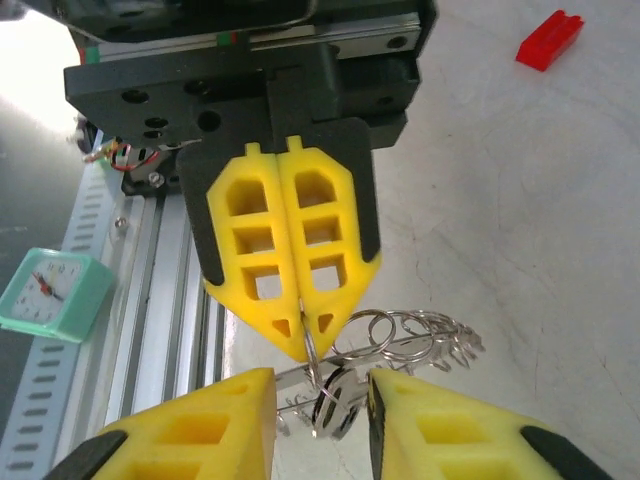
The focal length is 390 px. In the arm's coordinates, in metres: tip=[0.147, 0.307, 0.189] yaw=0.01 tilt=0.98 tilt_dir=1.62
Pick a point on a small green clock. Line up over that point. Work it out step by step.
Small green clock: at (50, 295)
Spot straight below the gripper: (338, 437)
Error right in the image ≈ -0.208 m
Error up in the image ≈ 0.094 m
Image right, in the arm's axes = (cos(yaw), sin(yaw)) = (cos(0.01), sin(0.01)) = (1.000, 0.010)
Image up, in the arm's axes = (-sin(yaw), cos(yaw)) = (-0.010, 1.000)
Move = error right × image right + error up × image up = -0.208 × (1.000, 0.010) + 0.094 × (-0.010, 1.000) = (-0.209, 0.092) m
Goal = tip + move = (0.147, 0.307) + (-0.209, 0.092) = (-0.062, 0.399) m
Distance to move = √((-0.209)² + 0.092²) = 0.228 m
Lined up already (within 0.02 m)? 0.228 ≥ 0.02, so no
